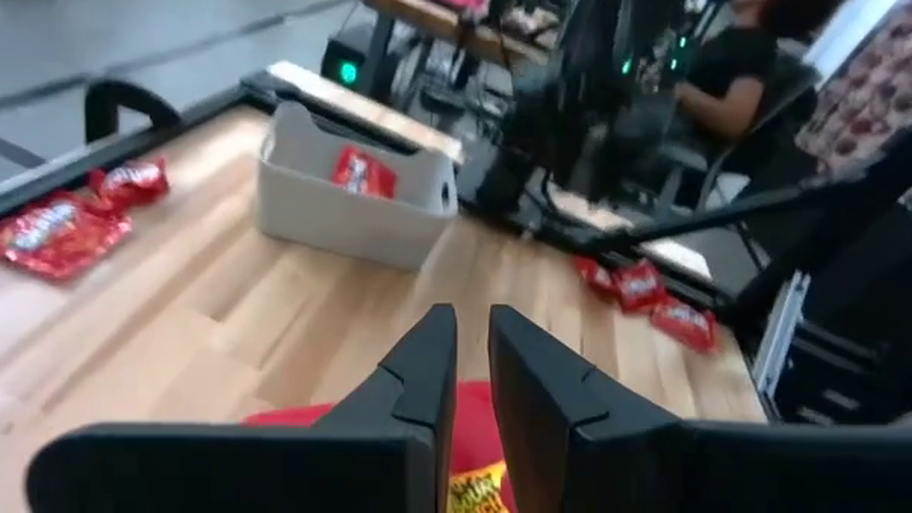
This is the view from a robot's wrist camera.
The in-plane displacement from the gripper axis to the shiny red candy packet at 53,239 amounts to 306 mm to the left and 70 mm down.
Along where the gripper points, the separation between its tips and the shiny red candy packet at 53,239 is 260 mm.
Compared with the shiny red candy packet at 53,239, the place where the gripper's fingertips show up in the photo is lower.
